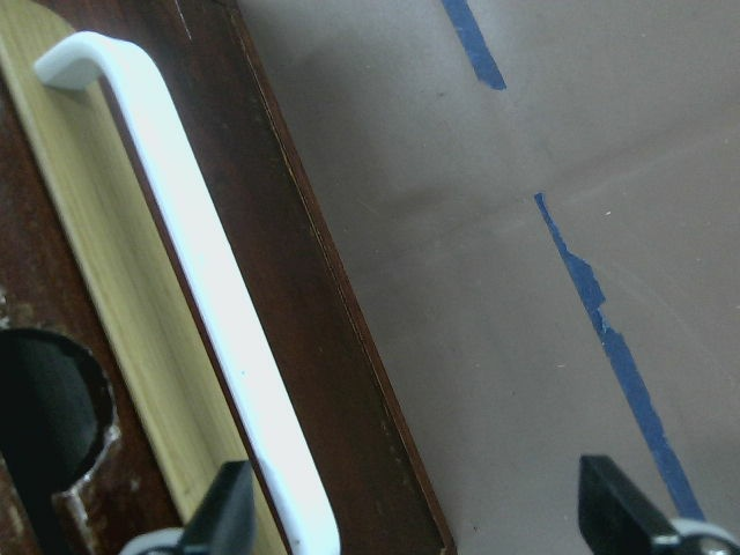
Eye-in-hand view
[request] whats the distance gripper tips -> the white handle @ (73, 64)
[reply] 0.149 m
